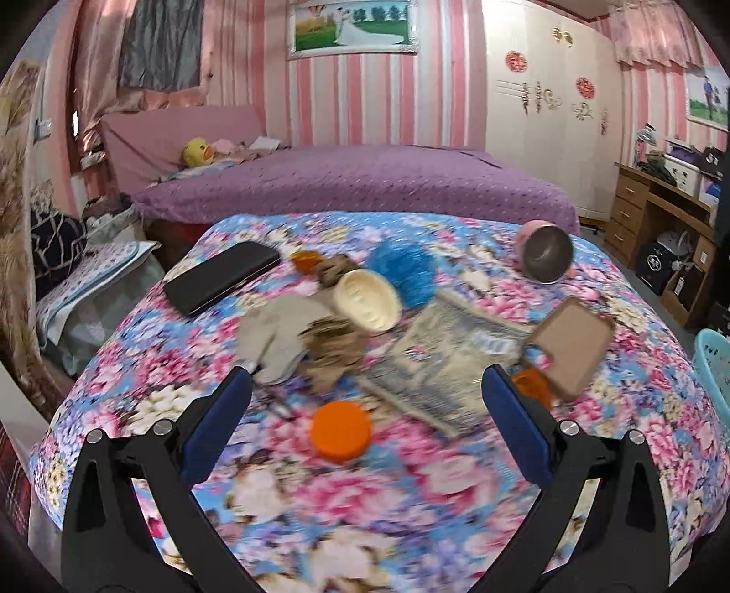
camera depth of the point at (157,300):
28 centimeters
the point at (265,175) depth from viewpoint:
109 centimeters
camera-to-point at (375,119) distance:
249 centimeters
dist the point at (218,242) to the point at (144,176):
144 centimeters
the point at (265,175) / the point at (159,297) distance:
96 centimeters
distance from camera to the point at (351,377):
21 centimeters
